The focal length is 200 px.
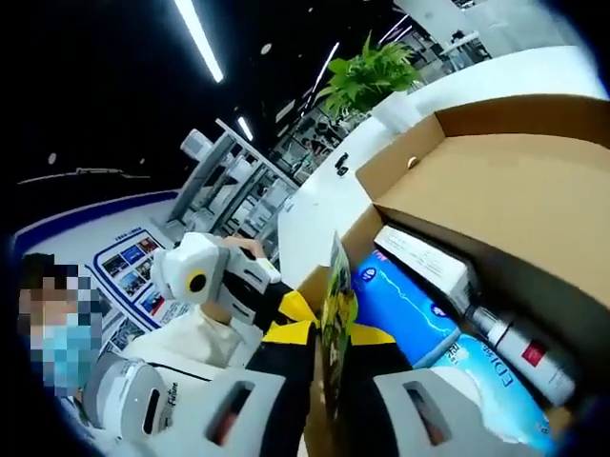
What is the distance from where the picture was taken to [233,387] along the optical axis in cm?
4.7

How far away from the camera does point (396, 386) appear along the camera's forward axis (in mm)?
51

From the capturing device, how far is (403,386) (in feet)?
0.170

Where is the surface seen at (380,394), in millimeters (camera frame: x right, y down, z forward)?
(20, 54, 49)

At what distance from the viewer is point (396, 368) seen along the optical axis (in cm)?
6.4

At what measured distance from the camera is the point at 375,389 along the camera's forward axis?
2.04 inches

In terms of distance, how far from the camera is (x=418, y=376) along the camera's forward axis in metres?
0.053

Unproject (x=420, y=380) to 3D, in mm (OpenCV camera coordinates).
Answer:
(36, 53, 51)

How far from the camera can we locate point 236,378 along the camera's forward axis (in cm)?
5.2

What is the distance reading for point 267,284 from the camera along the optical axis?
173 mm

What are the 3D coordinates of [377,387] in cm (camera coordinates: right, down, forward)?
(2.0, 5.3, 5.2)

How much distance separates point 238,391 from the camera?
0.048 m
